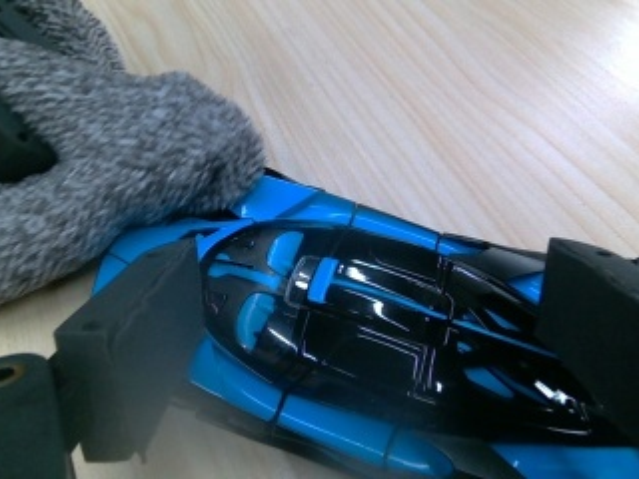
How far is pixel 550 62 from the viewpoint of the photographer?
20.4 cm

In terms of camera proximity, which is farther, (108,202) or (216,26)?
(216,26)

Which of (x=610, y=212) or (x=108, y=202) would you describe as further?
(x=610, y=212)

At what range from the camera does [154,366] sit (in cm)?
7.0

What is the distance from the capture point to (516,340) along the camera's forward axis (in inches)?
3.54

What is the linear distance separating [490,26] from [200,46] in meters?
0.145

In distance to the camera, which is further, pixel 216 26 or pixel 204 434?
pixel 216 26

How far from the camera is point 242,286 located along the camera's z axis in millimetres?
107

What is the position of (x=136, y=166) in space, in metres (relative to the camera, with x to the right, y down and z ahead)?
(-0.049, -0.019, 0.117)

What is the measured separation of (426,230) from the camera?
11.9 cm

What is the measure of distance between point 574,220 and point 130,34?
8.16 inches

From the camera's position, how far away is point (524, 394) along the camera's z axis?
0.298 ft

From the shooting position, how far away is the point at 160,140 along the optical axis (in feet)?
0.391

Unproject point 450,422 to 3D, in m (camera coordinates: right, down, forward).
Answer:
(0.027, 0.038, 0.090)

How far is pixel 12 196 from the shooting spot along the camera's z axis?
4.69 inches

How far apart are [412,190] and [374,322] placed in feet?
0.248

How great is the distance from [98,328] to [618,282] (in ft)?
0.257

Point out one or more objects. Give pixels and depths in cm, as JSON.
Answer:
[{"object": "car", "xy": [358, 330], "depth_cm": 9.6}, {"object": "cloth", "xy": [58, 190], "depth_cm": 11.7}]
